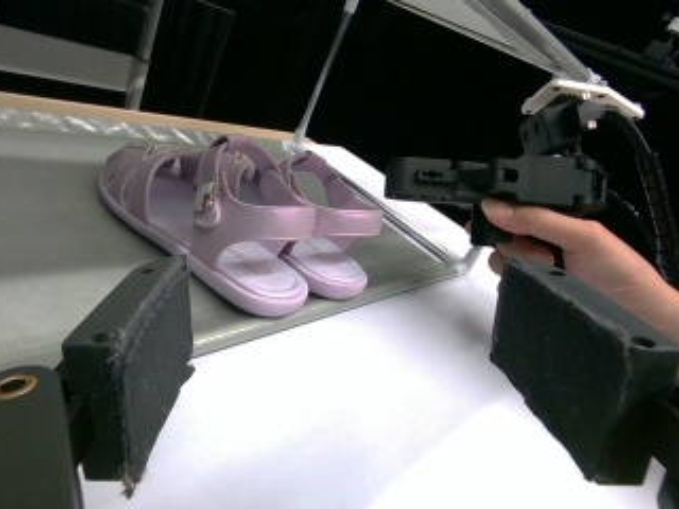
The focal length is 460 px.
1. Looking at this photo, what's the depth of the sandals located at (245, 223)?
23.3 centimetres
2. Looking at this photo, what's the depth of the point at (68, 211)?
26.5 centimetres
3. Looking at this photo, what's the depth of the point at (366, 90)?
153.8 centimetres
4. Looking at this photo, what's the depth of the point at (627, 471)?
7.4 centimetres
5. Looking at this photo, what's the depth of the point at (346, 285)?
29.4 centimetres
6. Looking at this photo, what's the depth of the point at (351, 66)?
156.9 centimetres
